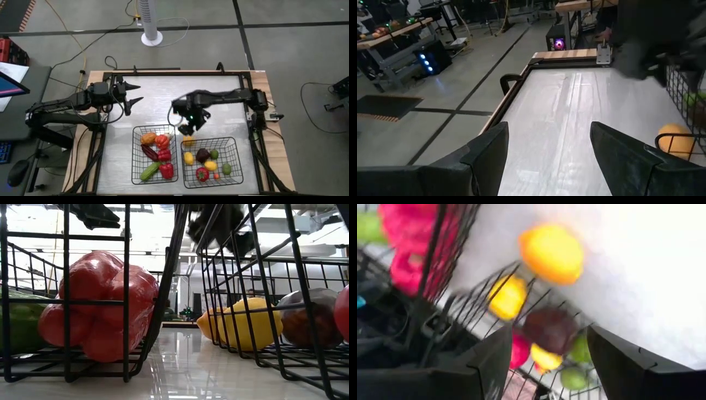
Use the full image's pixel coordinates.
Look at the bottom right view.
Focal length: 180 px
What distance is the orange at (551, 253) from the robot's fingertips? Approx. 4.0 inches.
